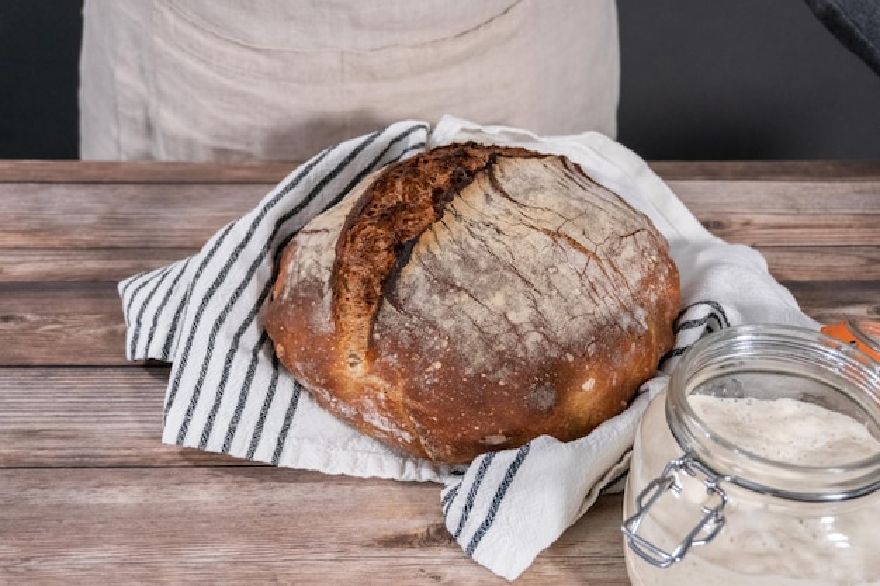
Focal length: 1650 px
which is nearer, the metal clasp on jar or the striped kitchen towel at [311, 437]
metal clasp on jar
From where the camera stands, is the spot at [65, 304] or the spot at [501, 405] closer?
spot at [501, 405]
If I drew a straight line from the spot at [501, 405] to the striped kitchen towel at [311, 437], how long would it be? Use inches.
5
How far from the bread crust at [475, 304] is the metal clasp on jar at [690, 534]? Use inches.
8
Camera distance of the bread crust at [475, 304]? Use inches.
37
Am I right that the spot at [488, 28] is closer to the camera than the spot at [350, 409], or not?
No.
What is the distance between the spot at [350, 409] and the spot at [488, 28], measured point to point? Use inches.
15
